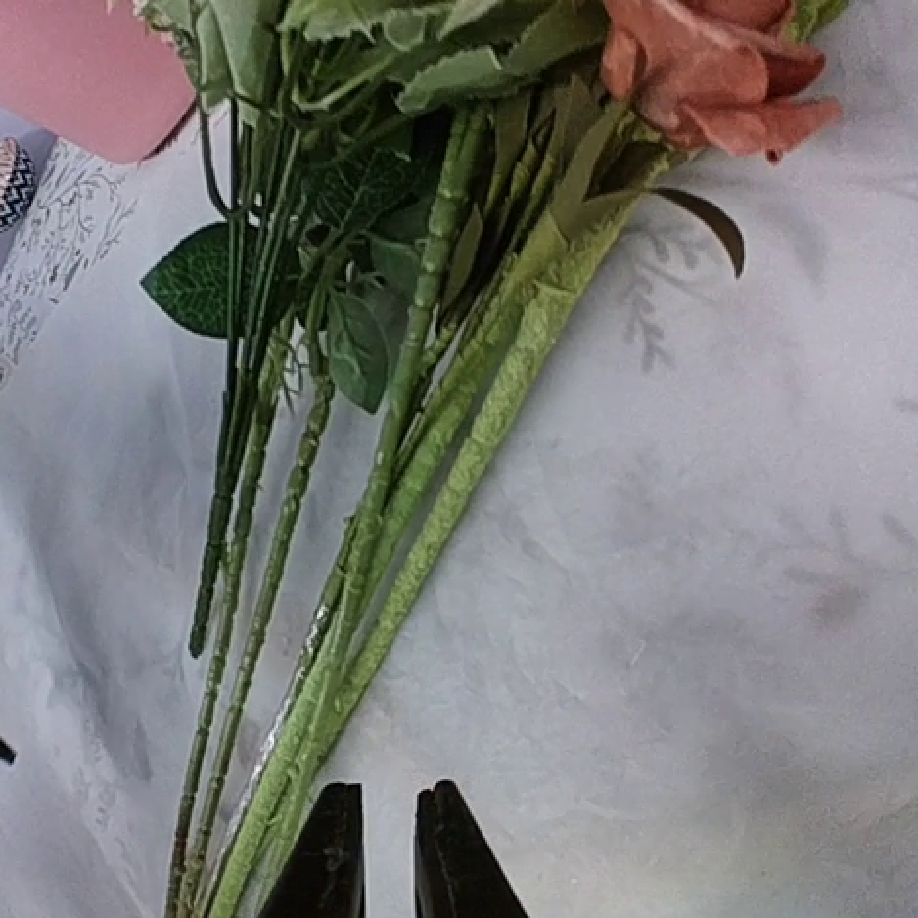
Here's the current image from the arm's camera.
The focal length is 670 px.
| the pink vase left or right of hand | left |
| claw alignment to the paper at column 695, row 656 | 6cm right / 0cm up |
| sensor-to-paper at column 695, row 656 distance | 12cm |
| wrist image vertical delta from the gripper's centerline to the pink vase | 16cm up |
